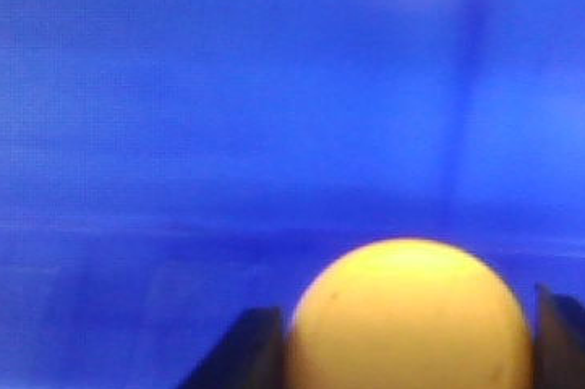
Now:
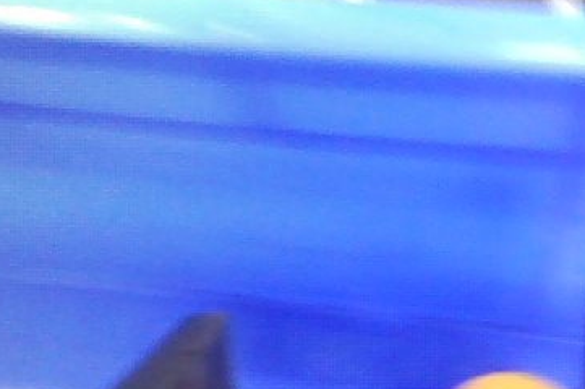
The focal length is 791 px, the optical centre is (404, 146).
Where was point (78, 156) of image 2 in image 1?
out of view
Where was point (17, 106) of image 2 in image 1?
out of view
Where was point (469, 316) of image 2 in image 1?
[355, 227]
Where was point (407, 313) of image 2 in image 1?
[271, 229]
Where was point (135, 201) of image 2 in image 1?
out of view
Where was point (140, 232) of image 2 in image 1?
out of view
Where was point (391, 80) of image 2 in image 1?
out of view
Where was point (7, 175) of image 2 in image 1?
out of view
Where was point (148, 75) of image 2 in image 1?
out of view
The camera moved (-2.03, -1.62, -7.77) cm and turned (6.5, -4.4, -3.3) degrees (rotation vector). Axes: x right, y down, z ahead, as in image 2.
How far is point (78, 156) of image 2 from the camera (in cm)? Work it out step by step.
Same point in image 1: out of view, so can't triangulate
Depth by eye ~ 20.4 cm
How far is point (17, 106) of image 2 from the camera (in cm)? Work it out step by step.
Same point in image 1: out of view, so can't triangulate
Depth by eye ~ 18.6 cm
